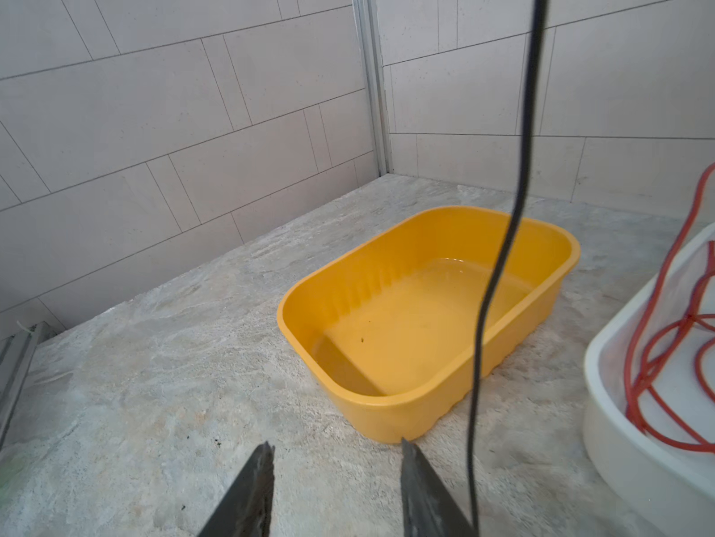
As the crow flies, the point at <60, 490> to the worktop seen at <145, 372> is 11.6 cm.
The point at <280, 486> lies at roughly 20.1 cm from the camera.
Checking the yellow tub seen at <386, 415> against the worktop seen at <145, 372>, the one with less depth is the yellow tub.
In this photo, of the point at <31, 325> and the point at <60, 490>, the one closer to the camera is the point at <60, 490>.
